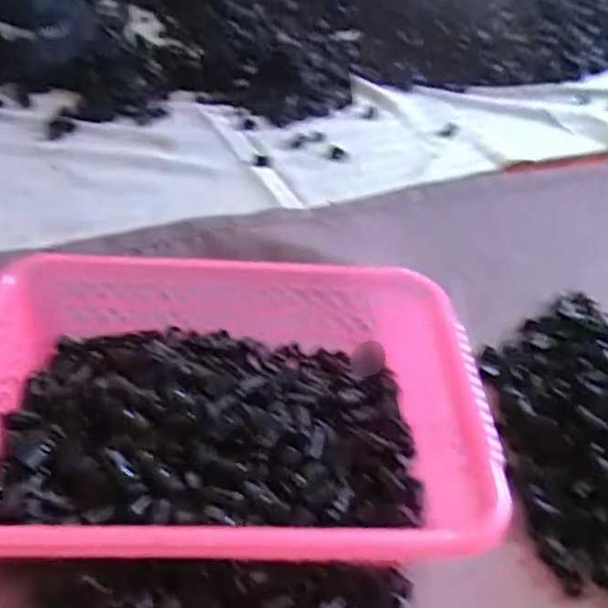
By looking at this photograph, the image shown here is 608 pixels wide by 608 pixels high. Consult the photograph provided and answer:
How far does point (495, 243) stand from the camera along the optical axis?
0.613 m

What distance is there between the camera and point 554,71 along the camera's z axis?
0.955 metres

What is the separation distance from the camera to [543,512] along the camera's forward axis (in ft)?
1.319

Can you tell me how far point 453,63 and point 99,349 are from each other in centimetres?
73.6

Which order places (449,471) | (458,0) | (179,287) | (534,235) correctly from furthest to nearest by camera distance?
(458,0) → (534,235) → (179,287) → (449,471)

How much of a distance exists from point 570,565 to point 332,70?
2.426ft

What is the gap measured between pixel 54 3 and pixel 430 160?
54.2 centimetres

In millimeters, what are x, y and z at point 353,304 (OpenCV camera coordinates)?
(36, 1, 469)

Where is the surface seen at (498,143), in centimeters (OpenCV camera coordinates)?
(23.9, -19.6, 80.3)

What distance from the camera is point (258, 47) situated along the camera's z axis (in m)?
0.871

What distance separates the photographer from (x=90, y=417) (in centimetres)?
39.5

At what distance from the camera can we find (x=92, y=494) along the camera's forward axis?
1.175 ft

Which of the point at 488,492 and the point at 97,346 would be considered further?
the point at 97,346

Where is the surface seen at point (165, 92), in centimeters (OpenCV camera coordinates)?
(-17.8, -27.0, 84.2)

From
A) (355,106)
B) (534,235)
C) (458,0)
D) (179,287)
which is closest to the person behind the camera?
(179,287)

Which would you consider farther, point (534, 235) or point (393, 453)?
point (534, 235)

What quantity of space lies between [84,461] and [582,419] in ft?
1.049

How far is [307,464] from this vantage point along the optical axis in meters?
0.380

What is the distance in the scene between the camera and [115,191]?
0.658m

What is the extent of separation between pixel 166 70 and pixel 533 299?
0.541 m

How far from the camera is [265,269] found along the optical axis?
0.459 meters

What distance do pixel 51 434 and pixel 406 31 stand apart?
2.688 feet

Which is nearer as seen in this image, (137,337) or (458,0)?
(137,337)
